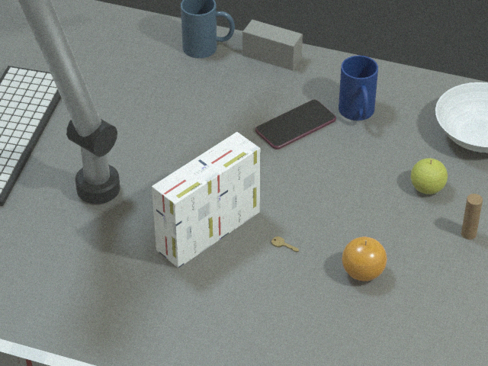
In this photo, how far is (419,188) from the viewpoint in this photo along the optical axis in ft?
7.44

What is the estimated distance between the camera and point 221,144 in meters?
2.16

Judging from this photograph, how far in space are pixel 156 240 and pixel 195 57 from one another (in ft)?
1.73

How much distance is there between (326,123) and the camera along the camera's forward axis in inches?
95.16

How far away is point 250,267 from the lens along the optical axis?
2168 millimetres

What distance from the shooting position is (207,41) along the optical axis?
2543 millimetres

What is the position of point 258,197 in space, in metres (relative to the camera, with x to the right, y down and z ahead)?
(0.026, 0.024, 2.232)

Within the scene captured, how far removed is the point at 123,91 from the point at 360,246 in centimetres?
63.9

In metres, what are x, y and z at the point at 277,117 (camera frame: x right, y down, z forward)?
(0.064, -0.124, 2.429)

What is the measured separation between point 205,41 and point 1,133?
0.45m

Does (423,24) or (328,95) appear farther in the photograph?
(423,24)

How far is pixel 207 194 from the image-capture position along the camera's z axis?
6.930ft

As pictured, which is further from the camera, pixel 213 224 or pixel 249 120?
pixel 249 120

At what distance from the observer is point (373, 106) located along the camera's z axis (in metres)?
2.43

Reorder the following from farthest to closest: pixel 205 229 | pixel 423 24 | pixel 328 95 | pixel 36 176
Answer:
pixel 423 24, pixel 328 95, pixel 36 176, pixel 205 229

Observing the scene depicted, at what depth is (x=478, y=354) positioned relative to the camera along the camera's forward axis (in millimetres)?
2035

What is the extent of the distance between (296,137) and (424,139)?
0.24 meters

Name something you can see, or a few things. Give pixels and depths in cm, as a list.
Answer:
- mug (357,88): 237.7 cm
- key (281,242): 220.3 cm
